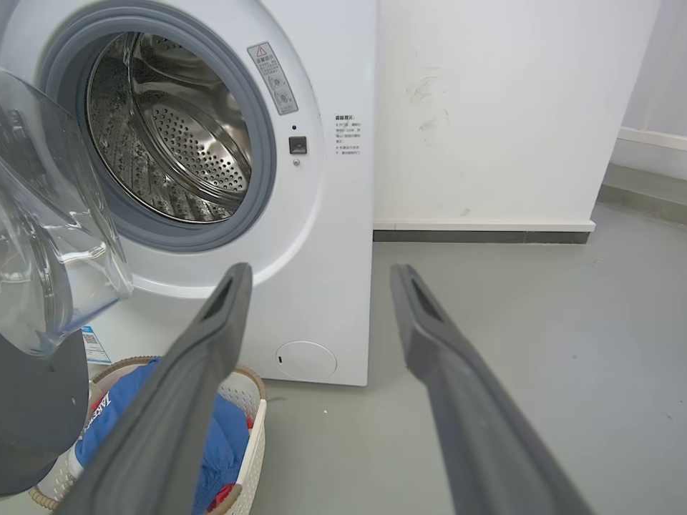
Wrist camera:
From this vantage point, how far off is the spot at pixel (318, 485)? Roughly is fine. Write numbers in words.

Fifty-six centimetres.

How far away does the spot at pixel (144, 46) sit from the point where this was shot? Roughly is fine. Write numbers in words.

Seventy-two centimetres.

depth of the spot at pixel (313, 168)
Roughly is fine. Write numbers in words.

Forty-six centimetres.

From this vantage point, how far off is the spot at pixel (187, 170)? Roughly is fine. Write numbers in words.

Eighty-seven centimetres.

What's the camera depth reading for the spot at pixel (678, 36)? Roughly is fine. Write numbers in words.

One hundred twenty-six centimetres.

